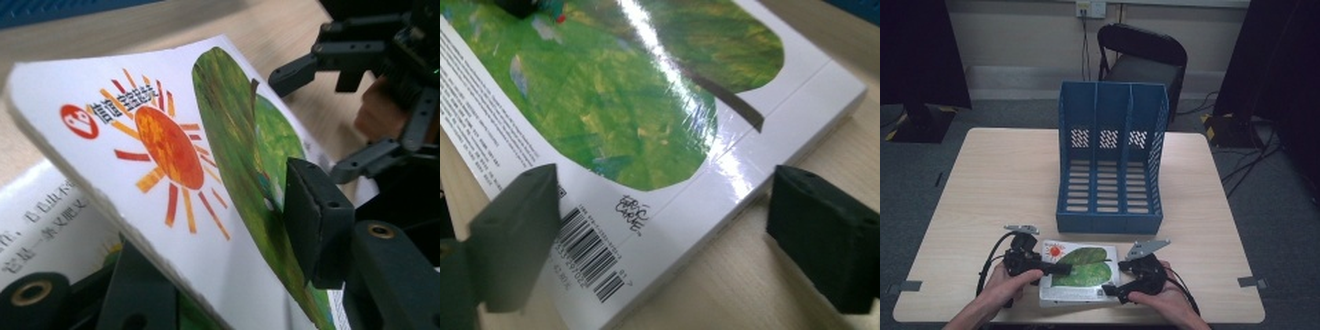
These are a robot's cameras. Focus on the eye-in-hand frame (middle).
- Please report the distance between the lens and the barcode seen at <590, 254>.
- Estimated at 3.4 in.
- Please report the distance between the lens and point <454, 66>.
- Estimated at 5.2 in.
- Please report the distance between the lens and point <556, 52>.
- Estimated at 4.6 in.
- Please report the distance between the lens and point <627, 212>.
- Estimated at 3.5 in.
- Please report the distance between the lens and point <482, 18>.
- Estimated at 5.4 in.
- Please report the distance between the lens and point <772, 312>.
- Estimated at 3.9 in.
